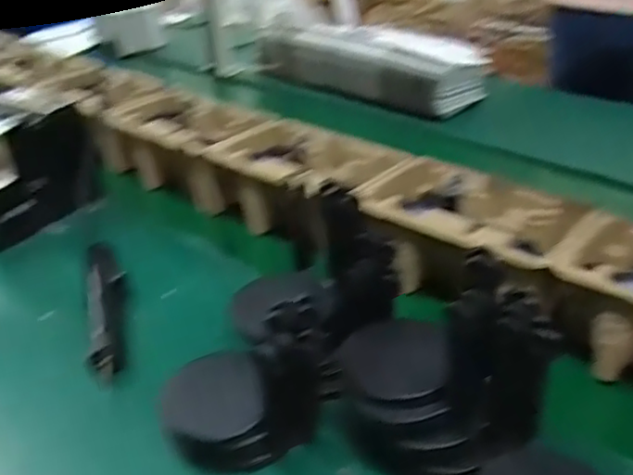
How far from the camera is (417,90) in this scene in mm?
1139

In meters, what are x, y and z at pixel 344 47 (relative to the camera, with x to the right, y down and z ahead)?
(0.052, -0.352, 1.204)

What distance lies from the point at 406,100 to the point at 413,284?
533 millimetres

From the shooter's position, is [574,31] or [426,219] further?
[574,31]

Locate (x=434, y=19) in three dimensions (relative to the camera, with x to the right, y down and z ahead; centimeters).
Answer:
(38.2, -70.8, 210.4)

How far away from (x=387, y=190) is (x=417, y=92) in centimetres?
45.8

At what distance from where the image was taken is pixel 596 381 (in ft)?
1.963

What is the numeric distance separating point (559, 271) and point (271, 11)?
1.507 meters

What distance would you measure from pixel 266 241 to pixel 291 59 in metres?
0.540

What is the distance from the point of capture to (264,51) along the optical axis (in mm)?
1374

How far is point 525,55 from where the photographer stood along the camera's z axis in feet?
6.156

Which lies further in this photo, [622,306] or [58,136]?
[58,136]

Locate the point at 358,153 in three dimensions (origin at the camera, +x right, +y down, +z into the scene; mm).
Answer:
(55, -110, 850)

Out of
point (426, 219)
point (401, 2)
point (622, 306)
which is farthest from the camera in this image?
point (401, 2)

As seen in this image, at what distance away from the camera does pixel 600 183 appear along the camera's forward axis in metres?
1.020

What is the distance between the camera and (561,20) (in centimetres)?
143.3

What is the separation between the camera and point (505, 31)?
1898mm

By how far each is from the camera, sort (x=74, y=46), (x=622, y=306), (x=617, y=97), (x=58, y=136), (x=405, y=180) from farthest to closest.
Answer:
(x=74, y=46) → (x=617, y=97) → (x=58, y=136) → (x=405, y=180) → (x=622, y=306)

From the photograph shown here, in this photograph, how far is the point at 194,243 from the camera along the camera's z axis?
822 millimetres

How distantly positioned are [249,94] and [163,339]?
2.793 feet

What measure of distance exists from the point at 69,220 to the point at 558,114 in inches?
37.85

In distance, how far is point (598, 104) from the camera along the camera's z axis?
1.300 meters

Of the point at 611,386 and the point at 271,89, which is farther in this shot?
the point at 271,89
